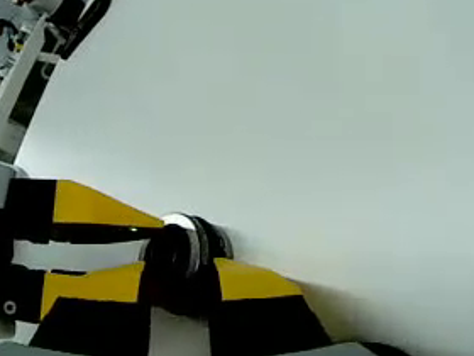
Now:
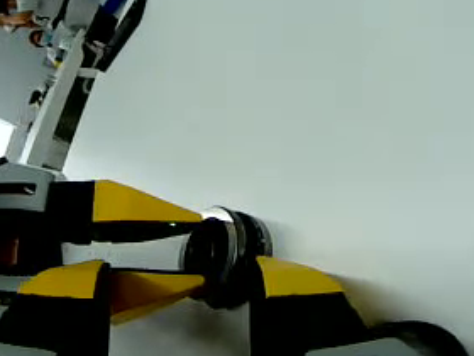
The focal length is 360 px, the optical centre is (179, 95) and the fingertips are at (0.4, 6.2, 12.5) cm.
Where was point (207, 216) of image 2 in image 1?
[168, 222]
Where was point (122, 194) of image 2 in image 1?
[84, 195]
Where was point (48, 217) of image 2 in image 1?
[7, 214]
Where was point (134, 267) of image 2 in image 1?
[93, 269]
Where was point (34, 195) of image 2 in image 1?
out of view
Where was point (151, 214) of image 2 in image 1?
[112, 218]
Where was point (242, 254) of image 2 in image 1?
[204, 262]
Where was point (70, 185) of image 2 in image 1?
[31, 183]
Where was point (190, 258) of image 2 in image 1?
[149, 262]
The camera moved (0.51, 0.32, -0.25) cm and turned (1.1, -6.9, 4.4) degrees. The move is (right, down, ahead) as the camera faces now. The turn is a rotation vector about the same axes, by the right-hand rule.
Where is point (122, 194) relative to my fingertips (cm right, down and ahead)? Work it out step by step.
In image 1: (84, 195)
Lens distortion: too large to triangulate
Depth by eye ~ 14.9 cm
Right of the camera = (x - centre x) * depth / focal length = (122 - 179) * 14.9 / 360 = -2.4 cm
Down from the camera = (y - centre y) * depth / focal length = (194 - 95) * 14.9 / 360 = 4.1 cm
From the fingertips = (right, down, depth) - fingertips = (-2.4, 4.1, 14.9) - (0.4, 6.2, 12.5) = (-2.8, -2.1, 2.4) cm
Between the fingers? no
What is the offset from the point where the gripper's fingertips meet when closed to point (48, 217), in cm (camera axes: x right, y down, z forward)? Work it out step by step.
In image 1: (7, 214)
Lens distortion: too large to triangulate
Depth by eye ~ 14.6 cm
Right of the camera ~ -5.8 cm
Down from the camera ~ 5.4 cm
From the fingertips = (right, down, depth) - fingertips = (-5.8, 5.4, 14.6) - (0.4, 6.2, 12.5) = (-6.2, -0.8, 2.1) cm
Between the fingers? no
